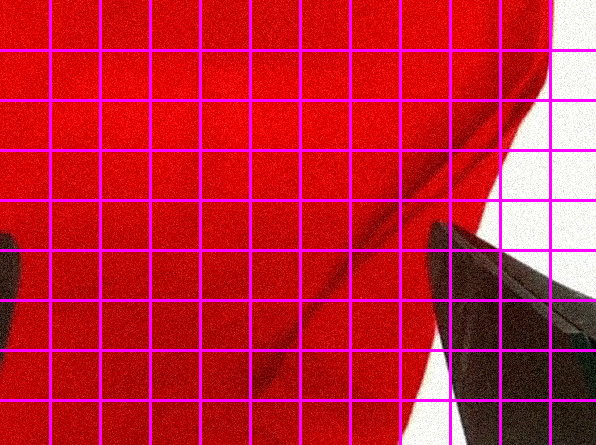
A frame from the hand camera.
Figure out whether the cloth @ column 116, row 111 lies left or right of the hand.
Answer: left
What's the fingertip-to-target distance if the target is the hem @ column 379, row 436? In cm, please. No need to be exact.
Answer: 17 cm
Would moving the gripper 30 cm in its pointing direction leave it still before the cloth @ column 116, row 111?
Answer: no
